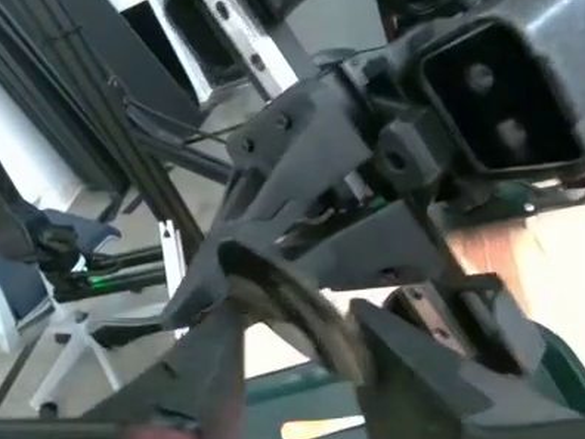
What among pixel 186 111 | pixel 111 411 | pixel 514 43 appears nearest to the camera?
pixel 111 411

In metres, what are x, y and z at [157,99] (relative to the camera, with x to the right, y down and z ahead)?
(-0.880, -0.774, 3.068)

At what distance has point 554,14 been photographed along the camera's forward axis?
117mm

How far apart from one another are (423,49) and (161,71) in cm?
330.7

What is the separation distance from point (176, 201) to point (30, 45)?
2.385 metres

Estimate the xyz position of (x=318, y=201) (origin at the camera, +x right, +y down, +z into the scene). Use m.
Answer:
(0.008, -0.006, 0.155)

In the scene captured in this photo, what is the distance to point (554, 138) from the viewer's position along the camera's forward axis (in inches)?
5.00

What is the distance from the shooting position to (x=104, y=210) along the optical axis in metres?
3.052

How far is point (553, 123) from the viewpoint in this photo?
12.5 cm

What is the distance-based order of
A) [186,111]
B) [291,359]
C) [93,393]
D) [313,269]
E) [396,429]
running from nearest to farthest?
[396,429] → [313,269] → [291,359] → [93,393] → [186,111]

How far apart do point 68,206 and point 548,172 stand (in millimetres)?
3448

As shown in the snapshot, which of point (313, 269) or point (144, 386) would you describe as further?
point (313, 269)

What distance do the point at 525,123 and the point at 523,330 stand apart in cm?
7.7

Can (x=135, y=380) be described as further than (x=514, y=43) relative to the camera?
No

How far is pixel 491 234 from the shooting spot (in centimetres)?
56.2

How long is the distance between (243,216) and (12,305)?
58.08 inches

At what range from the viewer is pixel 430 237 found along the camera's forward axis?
0.158 m

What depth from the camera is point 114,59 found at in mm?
2824

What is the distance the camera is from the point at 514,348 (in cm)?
16.5

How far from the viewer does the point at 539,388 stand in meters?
0.407

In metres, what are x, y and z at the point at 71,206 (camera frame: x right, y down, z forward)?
(-1.533, -0.092, 3.208)

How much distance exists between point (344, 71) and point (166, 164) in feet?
1.495

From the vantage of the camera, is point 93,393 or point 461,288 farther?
point 93,393
